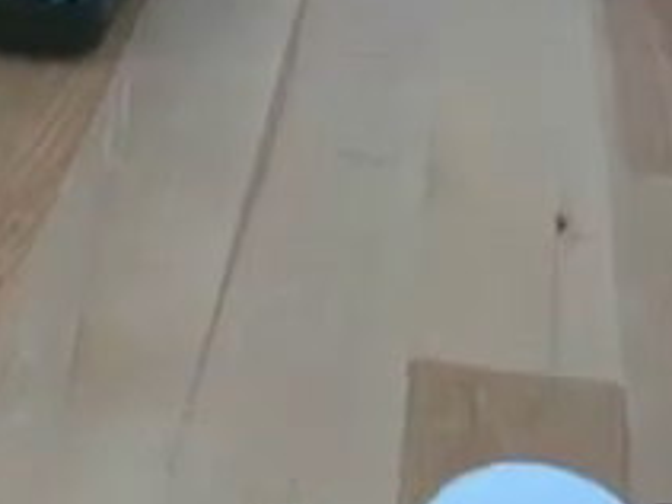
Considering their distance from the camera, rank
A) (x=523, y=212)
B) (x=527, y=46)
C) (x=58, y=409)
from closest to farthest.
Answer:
(x=58, y=409) → (x=523, y=212) → (x=527, y=46)

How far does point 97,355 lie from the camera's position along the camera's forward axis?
21.3 cm

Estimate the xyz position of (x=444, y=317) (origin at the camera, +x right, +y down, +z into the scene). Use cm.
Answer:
(2.4, 1.5, 22.6)

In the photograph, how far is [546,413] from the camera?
208mm

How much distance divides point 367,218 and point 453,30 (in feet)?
0.290

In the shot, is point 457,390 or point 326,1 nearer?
point 457,390

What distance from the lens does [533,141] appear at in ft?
0.896

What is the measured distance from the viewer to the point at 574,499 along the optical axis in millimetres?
89

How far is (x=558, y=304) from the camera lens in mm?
230

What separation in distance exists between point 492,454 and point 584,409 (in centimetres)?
2.4

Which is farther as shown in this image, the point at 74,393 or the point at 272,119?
the point at 272,119

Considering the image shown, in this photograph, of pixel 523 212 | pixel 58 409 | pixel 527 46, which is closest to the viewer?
pixel 58 409

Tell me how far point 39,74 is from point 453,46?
0.115m

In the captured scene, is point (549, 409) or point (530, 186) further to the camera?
point (530, 186)

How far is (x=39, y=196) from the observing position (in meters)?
0.247

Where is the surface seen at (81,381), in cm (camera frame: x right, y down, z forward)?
(-5.1, 2.6, 20.8)

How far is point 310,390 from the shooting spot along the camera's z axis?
209mm

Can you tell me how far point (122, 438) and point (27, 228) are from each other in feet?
0.213

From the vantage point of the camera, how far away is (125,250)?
0.236 metres

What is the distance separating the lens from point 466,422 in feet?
0.671

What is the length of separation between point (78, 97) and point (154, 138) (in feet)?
0.086

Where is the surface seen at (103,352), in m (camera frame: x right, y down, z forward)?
(-0.047, 0.021, 0.214)

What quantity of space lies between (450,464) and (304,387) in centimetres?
3.4
